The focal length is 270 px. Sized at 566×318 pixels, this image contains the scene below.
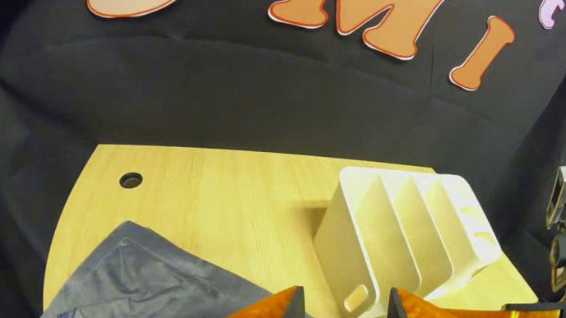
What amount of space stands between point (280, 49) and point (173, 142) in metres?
0.37

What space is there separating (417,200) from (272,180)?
35.1 cm

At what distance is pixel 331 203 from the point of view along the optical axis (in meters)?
0.44

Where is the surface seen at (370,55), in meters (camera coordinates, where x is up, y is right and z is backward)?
(0.285, 0.190, -0.557)

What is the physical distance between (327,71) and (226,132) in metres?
0.30

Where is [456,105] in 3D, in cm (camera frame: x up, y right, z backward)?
(21.7, 54.1, -69.9)

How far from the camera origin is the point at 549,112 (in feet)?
2.41

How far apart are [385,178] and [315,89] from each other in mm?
303

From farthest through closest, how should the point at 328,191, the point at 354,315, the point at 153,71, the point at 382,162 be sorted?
1. the point at 382,162
2. the point at 328,191
3. the point at 153,71
4. the point at 354,315

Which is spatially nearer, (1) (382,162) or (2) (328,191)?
(2) (328,191)

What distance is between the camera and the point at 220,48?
19.79 inches

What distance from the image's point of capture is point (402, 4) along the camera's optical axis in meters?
0.45

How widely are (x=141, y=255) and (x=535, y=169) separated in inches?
58.23

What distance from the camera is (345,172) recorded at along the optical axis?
0.43m

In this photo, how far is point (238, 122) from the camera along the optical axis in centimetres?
65.9

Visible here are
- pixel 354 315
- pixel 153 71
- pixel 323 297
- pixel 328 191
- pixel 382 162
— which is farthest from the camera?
pixel 382 162

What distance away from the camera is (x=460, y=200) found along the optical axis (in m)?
0.45

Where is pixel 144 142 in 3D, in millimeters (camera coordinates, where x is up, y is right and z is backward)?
(61, -380, -647)

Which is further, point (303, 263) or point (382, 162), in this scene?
point (382, 162)

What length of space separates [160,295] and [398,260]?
1.250ft

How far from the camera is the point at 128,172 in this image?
1.874 feet

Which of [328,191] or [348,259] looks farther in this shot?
[328,191]

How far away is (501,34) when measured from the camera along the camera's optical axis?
1.621 ft
